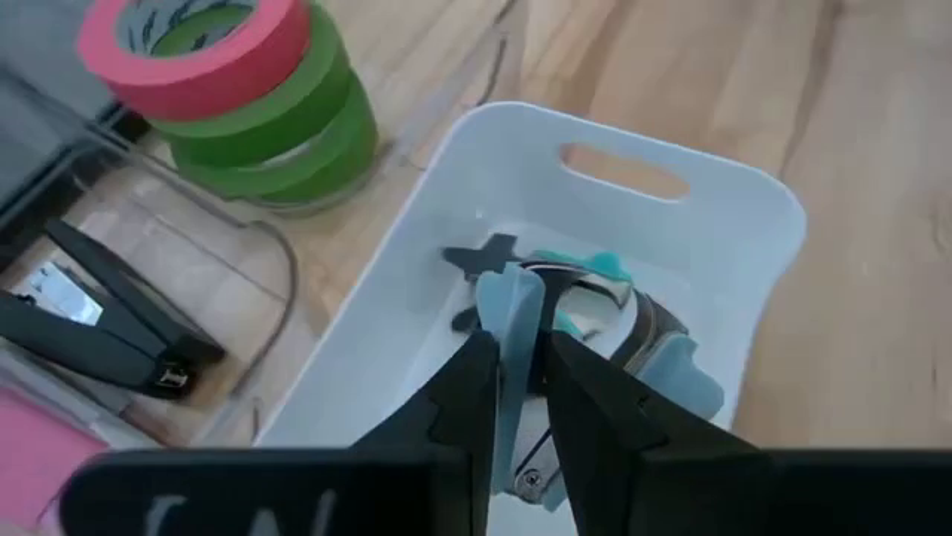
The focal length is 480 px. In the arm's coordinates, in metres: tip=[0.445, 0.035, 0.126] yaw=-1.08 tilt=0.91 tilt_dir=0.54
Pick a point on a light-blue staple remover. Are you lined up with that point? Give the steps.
Light-blue staple remover: at (513, 311)
Going straight down, the gripper lands at: (524, 357)
Error right in the picture ≈ -0.002 m
Error up in the picture ≈ 0.008 m
Picture right, in the arm's axes = (cos(yaw), sin(yaw)) = (cos(-1.08), sin(-1.08)) = (0.471, -0.882)
Picture up, in the arm's axes = (-sin(yaw), cos(yaw)) = (0.882, 0.471)
Move = error right * picture right + error up * picture up = -0.002 * (0.471, -0.882) + 0.008 * (0.882, 0.471) = (0.006, 0.006) m
Goal = tip + move = (0.445, 0.035) + (0.006, 0.006) = (0.451, 0.041) m
Distance to move = sqrt(0.006^2 + 0.006^2) = 0.008 m
Lined up (within 0.02 m)? 0.008 < 0.02, so yes
